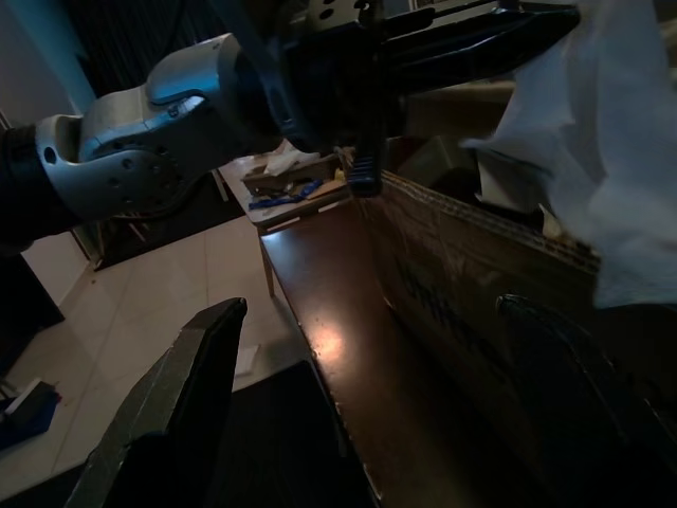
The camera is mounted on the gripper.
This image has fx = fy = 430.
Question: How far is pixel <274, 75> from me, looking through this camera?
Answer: 0.166 m

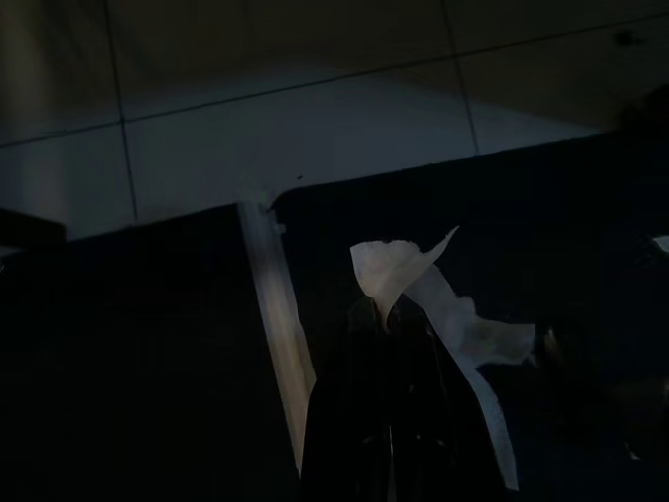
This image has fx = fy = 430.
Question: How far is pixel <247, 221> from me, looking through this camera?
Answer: 0.708 m

